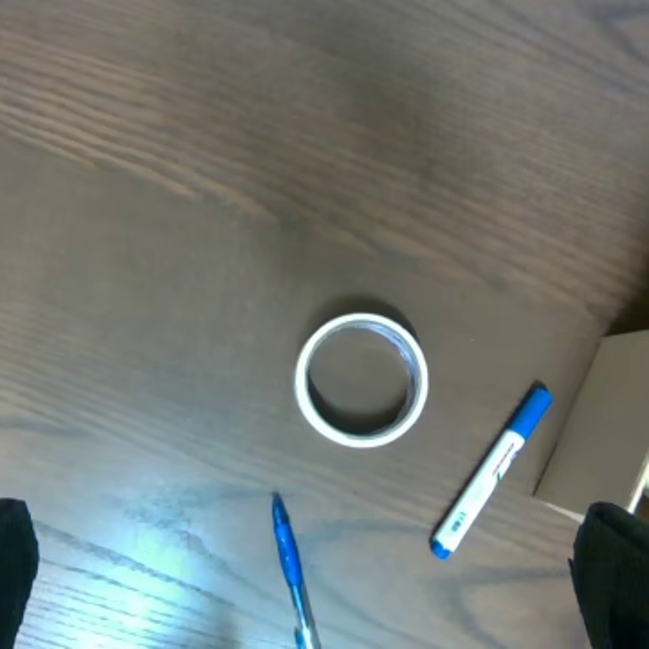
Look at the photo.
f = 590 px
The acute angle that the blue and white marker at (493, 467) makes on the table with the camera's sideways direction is 53 deg.
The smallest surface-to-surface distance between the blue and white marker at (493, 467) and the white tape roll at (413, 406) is 5.8 cm.
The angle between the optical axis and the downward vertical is 10 deg.
